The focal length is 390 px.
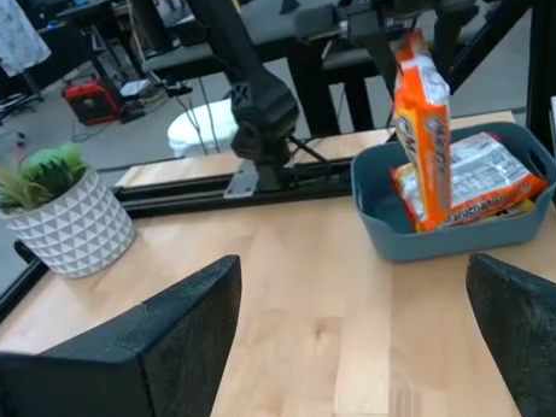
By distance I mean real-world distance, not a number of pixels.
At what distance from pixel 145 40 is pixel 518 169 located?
90.4 cm

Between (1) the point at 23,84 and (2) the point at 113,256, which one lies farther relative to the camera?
(1) the point at 23,84

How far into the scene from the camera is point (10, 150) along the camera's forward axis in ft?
14.363

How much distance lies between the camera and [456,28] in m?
0.276

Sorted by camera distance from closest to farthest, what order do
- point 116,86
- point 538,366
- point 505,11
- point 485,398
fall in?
point 538,366
point 485,398
point 505,11
point 116,86

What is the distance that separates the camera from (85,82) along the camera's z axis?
4.129 metres

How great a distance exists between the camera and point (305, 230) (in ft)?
1.712

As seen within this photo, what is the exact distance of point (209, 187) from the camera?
662 millimetres

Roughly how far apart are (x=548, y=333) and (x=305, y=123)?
2.755 feet

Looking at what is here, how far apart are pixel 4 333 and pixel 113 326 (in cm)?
61.0

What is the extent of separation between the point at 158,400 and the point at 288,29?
84.4cm

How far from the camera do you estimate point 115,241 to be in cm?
60.4

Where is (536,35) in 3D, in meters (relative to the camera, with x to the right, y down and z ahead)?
(0.265, -0.178, 0.372)

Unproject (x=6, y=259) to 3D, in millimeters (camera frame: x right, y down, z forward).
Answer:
(-1640, 313, 2557)

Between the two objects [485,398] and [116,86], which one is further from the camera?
[116,86]

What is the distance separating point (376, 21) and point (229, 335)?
0.270 meters

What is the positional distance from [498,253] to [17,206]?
1.988 ft

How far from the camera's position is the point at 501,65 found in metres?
2.521

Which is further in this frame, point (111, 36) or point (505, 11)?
point (111, 36)

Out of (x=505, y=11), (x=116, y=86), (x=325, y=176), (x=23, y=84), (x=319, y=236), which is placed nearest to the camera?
(x=505, y=11)

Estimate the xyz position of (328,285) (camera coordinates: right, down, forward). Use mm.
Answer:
(58, 86, 435)

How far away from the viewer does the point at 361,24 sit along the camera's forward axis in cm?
29.0

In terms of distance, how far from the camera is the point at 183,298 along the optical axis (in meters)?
0.079
